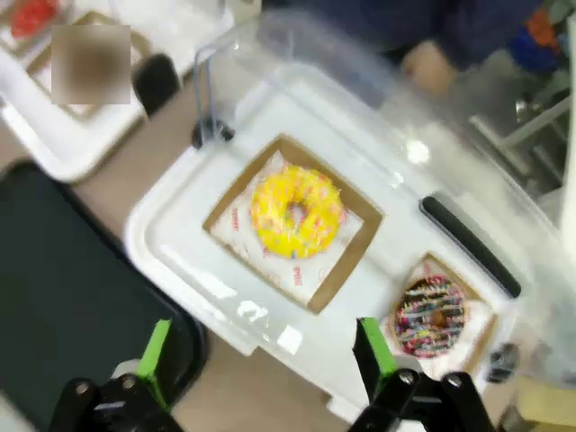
(1) Suppose a robot must pull the white tray seen at (171, 249), not push it, so it ends up further off-centre in the image. Which side of the white tray seen at (171, 249) should the gripper hold, left or right?
Solution: Left
(2) Which direction of camera yaw, right or left, would take the white tray seen at (171, 249) farther from the middle of the image?
Solution: Right
